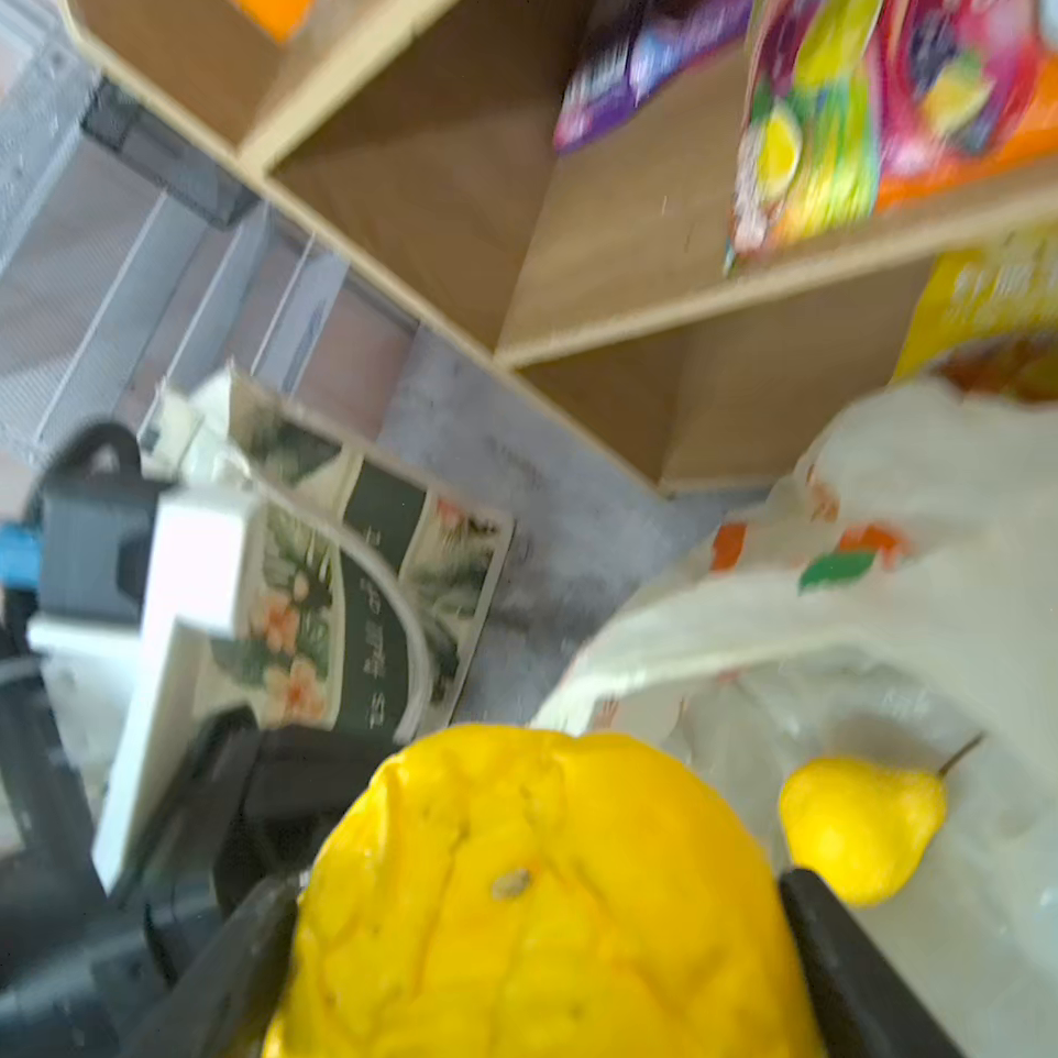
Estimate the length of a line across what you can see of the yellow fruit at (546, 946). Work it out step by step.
True size ≈ 5.3 cm
Edge pixels: (294, 946), (793, 946)
Size in the image = 793 − 294 = 499 px
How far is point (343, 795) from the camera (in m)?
0.192
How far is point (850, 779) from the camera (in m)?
0.306
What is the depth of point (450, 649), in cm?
57.5
